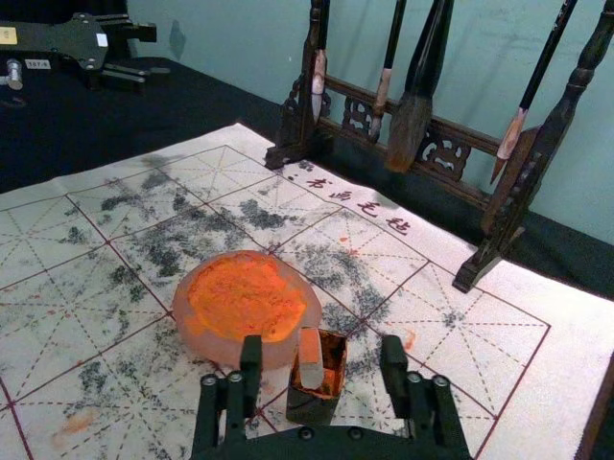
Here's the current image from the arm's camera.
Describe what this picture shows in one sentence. A robot gripper is positioned around a small dark box with a block in it, beside a round dish of orange material on a grid-lined calligraphy mat, with brushes hanging from a dark wooden rack behind.
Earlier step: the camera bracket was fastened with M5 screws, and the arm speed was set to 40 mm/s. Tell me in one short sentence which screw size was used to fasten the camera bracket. The camera bracket was fastened with M5 screws.
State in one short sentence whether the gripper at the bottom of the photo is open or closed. The gripper is open.
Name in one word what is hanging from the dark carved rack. Brushes
How far is the dark box at (312, 407) from me, looking through this camera? Give it in millimeters. Number only. 195
